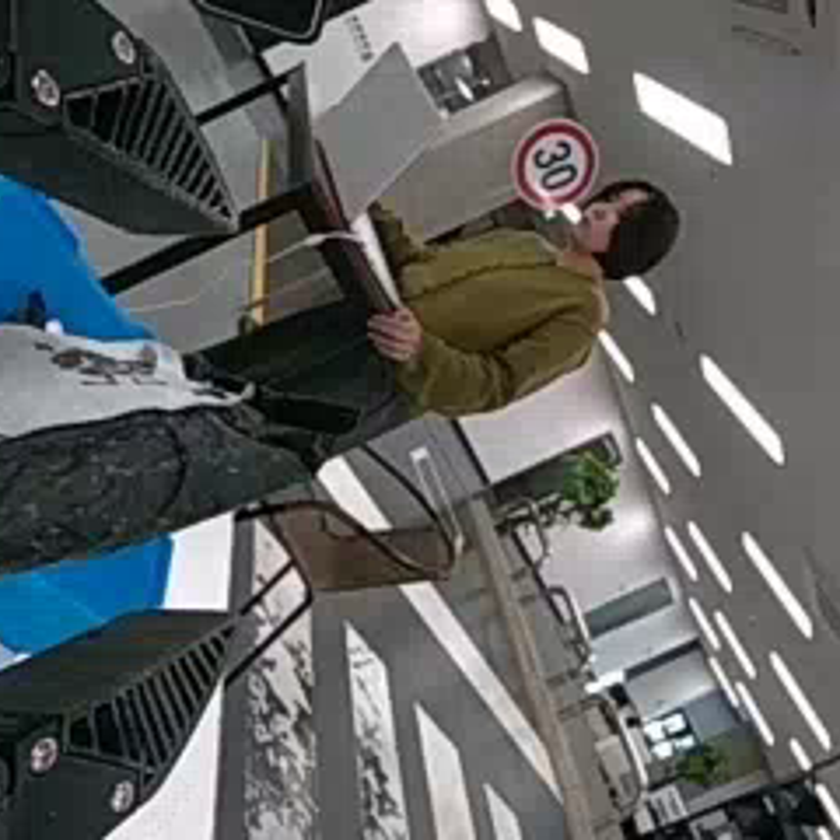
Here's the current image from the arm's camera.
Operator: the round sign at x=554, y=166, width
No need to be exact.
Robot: It measures about 45 cm.
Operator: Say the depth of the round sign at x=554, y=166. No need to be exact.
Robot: About 387 cm from the camera.
